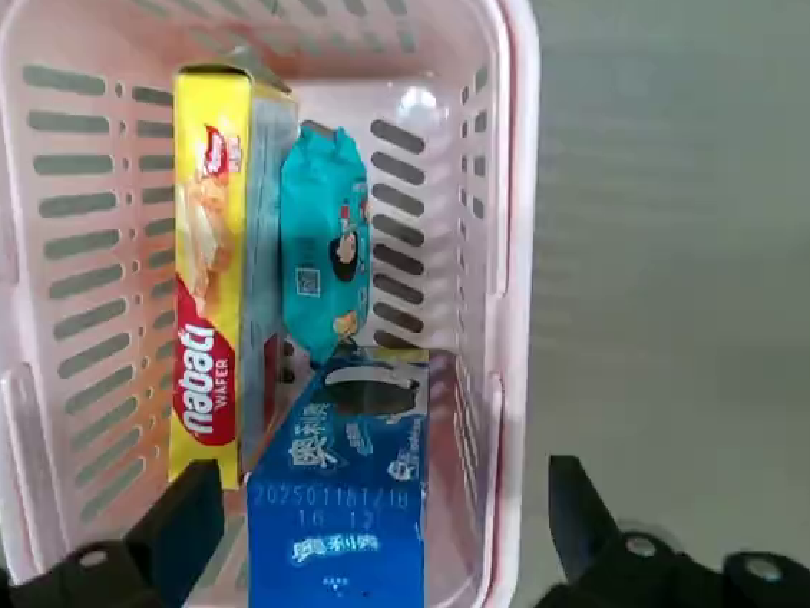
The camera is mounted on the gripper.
For the jaws to point directly at the teal packet seen at (326, 257), the camera frame direction is up.
The along-axis distance from the fingertips to the yellow packet seen at (211, 307) works out to 10 cm.
The gripper is lined up with the yellow packet seen at (211, 307) once it moves 9 cm to the left and 3 cm up.
Lining my fingers up with the teal packet seen at (326, 257) takes a sideways move of 4 cm to the left.
Along the gripper's pointing direction, the blue packet seen at (340, 494) lies ahead of the fingertips by 2 cm.
In the pointing direction, the distance still to close between the jaws and the teal packet seen at (326, 257) is 14 cm.
Pointing the fingers straight at the blue packet seen at (340, 494) calls for a shift of 2 cm to the left and 2 cm down.
